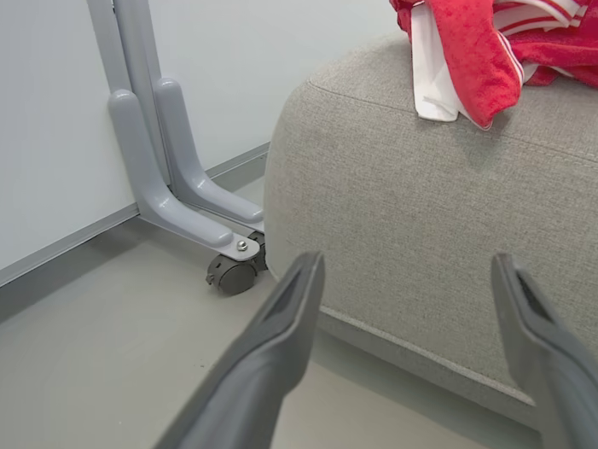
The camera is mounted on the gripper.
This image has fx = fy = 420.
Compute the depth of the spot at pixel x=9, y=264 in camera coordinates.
Approximately 55.9cm.
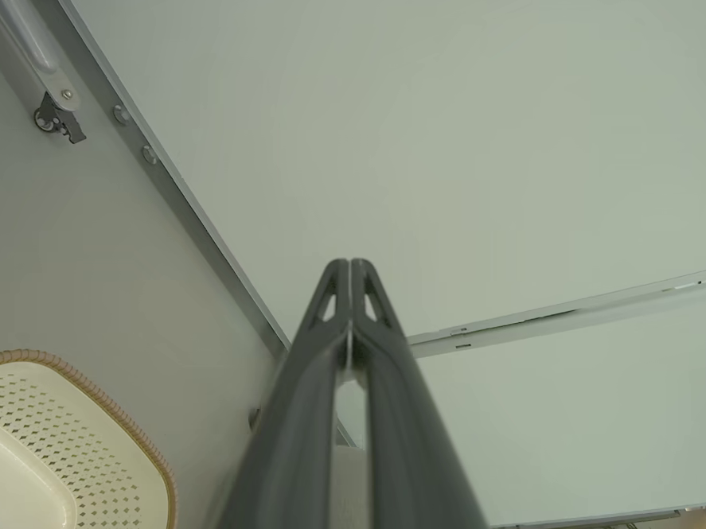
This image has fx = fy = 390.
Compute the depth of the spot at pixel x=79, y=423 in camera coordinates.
Approximately 41.7cm.
